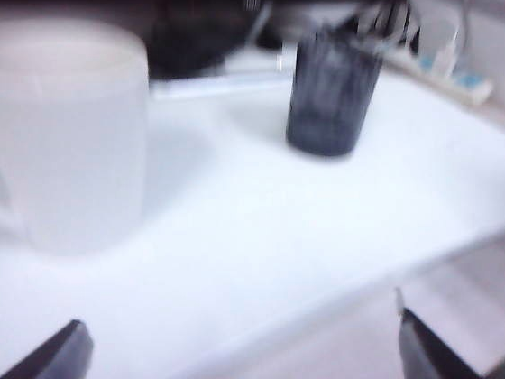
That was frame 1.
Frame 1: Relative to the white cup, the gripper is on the right.
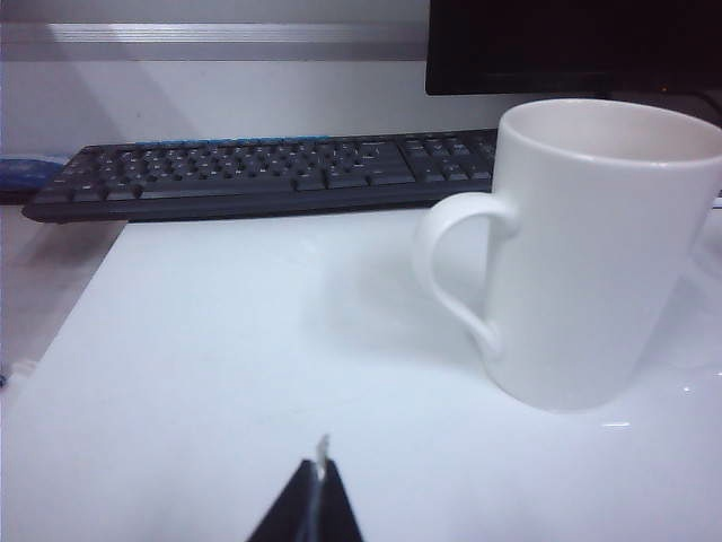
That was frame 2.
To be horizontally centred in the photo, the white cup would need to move left.
